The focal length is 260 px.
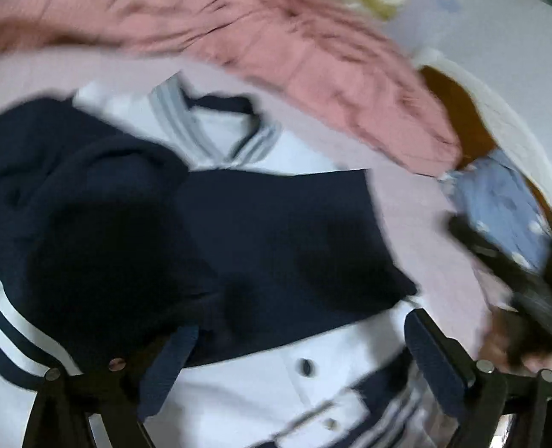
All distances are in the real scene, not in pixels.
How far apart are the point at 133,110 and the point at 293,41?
1.205 ft

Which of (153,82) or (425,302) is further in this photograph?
(425,302)

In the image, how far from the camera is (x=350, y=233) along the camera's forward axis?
35.6 cm

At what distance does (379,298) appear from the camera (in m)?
0.33

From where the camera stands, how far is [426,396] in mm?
265

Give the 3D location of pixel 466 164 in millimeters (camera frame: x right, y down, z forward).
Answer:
(892, -296, 981)

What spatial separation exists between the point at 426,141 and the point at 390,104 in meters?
0.27

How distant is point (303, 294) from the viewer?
25.7 centimetres

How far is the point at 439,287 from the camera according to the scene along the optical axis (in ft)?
1.52

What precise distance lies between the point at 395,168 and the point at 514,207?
655 mm

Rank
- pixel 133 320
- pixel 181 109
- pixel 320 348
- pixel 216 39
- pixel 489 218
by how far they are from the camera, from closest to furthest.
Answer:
pixel 133 320, pixel 320 348, pixel 181 109, pixel 216 39, pixel 489 218

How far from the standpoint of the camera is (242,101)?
0.36 metres

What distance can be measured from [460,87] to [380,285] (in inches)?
51.73

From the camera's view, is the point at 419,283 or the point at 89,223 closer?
the point at 89,223

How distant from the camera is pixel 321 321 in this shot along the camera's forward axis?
25.3 centimetres

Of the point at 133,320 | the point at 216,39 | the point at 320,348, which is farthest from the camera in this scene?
the point at 216,39

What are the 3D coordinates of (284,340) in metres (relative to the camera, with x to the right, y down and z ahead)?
(0.006, 0.104, 0.218)

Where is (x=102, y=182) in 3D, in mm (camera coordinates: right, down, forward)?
(-142, -35, 178)

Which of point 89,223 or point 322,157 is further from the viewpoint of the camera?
point 322,157

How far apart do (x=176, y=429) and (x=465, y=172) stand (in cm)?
124.9

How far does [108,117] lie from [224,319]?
249mm

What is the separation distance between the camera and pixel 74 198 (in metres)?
0.16

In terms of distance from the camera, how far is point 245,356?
7.61 inches
